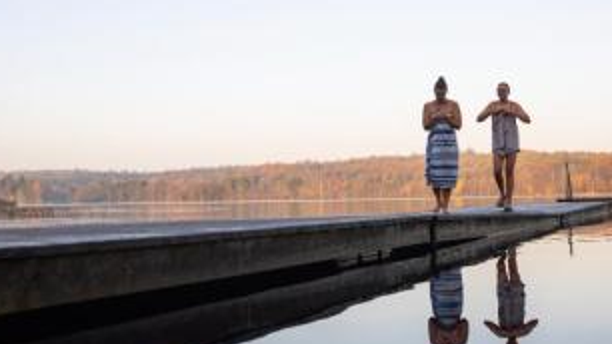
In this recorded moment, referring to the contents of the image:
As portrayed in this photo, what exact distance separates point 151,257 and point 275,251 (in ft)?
5.61

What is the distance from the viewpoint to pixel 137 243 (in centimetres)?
542

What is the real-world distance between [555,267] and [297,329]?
434cm

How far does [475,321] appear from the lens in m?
5.11

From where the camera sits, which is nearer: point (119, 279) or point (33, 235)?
point (119, 279)

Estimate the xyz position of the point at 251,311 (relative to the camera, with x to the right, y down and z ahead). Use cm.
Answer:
(-36, 91, 599)

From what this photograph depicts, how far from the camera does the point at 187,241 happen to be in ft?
19.4

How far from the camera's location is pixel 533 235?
15519 millimetres

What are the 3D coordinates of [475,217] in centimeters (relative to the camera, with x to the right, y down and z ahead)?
(219, 58, 1191)

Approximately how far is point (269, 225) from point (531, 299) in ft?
8.33

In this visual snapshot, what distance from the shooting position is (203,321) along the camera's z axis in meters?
5.51

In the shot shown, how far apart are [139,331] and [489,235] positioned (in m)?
8.77

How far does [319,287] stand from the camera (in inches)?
294

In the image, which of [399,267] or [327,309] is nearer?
[327,309]

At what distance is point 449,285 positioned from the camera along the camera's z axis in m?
7.24

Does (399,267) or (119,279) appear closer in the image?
(119,279)

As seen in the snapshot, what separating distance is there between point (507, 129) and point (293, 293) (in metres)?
8.47

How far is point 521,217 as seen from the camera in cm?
1437

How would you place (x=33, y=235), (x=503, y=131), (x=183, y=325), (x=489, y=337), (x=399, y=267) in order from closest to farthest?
(x=489, y=337), (x=183, y=325), (x=33, y=235), (x=399, y=267), (x=503, y=131)

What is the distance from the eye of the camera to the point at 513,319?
5.14 m

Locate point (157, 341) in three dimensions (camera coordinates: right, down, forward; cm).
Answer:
(-78, 88, 476)

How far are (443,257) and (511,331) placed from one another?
6.46 metres

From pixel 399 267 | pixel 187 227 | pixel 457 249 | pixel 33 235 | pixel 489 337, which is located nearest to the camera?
pixel 489 337
